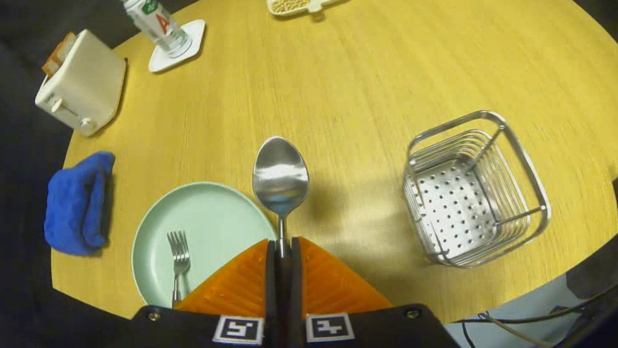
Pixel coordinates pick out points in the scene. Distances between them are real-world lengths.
| measured distance the point at <385, 321> to the point at <353, 122> | 27.2 cm |
| range the pale green plate at pixel <210, 221> to the metal fork at pixel <179, 263> | 7.8 cm |
| nearer to lens (the white coaster at pixel <195, 32> / the white toaster at pixel <82, 81>) | the white toaster |
| measured depth of the blue cloth at pixel <78, 203> | 33.3 cm |
| the point at <385, 321> distance to camera | 7.3 cm |
| the metal fork at pixel <179, 263> depth from viewpoint | 30.4 cm |
| farther of the point at <353, 122> and the point at <472, 198> | the point at <353, 122> |
